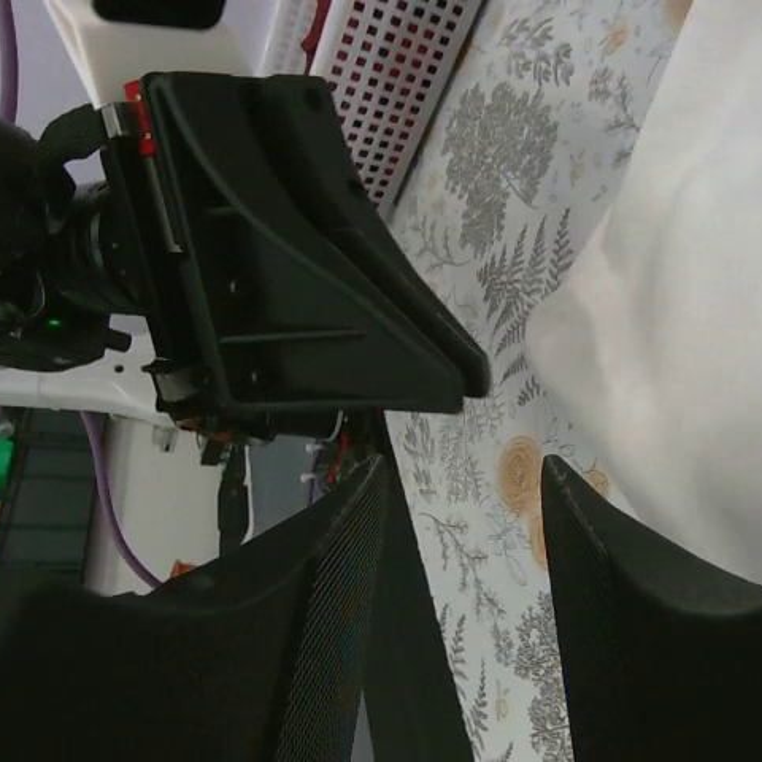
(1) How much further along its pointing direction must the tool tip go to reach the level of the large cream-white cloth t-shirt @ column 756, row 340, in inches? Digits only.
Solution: 2.0
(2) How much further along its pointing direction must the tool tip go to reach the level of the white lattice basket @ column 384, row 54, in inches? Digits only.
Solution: 14.4
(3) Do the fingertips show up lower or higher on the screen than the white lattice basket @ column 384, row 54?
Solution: lower
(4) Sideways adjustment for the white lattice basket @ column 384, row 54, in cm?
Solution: left by 5.8
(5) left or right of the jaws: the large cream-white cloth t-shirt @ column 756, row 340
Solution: right
